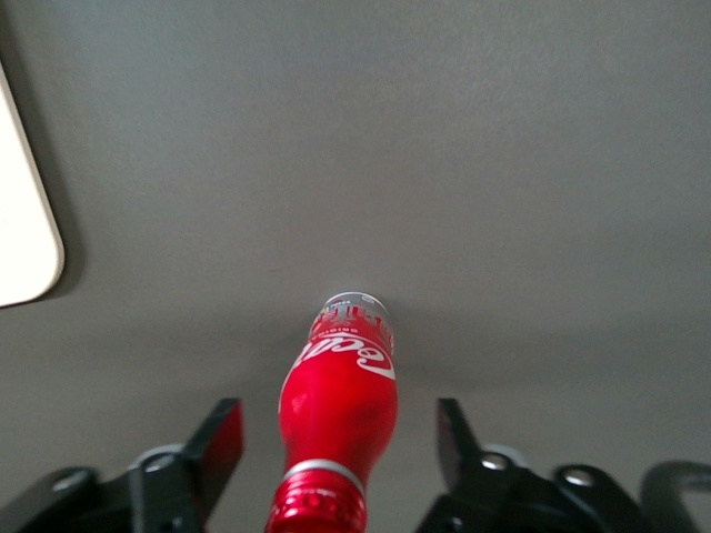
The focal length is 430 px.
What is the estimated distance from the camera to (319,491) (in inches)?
4.41

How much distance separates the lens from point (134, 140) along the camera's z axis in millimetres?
274

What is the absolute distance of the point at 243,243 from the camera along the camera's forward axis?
282mm

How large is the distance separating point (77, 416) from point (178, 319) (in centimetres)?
10.7

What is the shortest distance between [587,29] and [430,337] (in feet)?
0.689

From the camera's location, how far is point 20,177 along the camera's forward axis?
10.76 inches

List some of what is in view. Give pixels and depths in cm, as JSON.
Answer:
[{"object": "pale tray", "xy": [21, 223], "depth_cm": 27.8}]

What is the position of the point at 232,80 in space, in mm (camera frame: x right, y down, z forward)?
(-79, -116, 265)

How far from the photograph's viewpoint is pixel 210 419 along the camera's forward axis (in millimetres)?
130

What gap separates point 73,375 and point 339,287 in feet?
0.654

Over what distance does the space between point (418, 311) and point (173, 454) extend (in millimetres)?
198

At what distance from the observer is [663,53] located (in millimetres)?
249

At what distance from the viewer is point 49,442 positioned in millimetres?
309

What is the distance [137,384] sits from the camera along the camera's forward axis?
0.302 meters

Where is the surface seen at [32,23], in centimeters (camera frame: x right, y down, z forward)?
(-20.2, -15.0, 26.2)
